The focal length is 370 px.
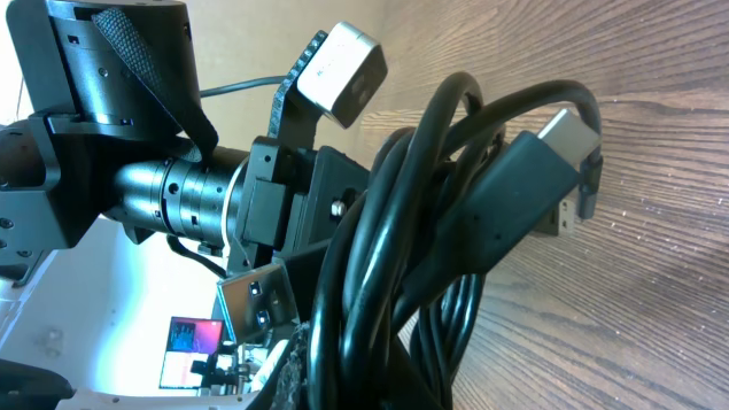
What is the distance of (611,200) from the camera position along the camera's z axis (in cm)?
26.9

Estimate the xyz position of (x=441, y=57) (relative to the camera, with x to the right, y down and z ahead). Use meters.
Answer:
(0.117, -0.223, 0.566)

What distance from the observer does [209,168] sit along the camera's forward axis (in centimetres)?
19.0

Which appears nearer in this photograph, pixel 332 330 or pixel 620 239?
pixel 332 330

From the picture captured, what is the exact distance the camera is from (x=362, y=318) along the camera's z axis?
0.067 m

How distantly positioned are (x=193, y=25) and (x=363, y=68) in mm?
765

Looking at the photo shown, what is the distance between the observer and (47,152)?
0.573 feet

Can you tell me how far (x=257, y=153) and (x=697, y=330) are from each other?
0.833 feet

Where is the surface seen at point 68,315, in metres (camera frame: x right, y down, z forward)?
(-2.753, 1.024, 3.412)

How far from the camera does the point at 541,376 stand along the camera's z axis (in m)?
0.297

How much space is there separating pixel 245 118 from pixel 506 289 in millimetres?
699

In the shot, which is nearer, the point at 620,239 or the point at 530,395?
the point at 620,239

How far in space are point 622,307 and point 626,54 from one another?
18.5 cm

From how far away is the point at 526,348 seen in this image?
1.034 ft

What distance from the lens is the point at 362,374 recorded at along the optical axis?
0.067 meters

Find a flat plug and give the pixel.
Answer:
(548, 171)

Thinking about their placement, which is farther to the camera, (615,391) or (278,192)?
(615,391)

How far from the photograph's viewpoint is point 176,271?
3.590 m
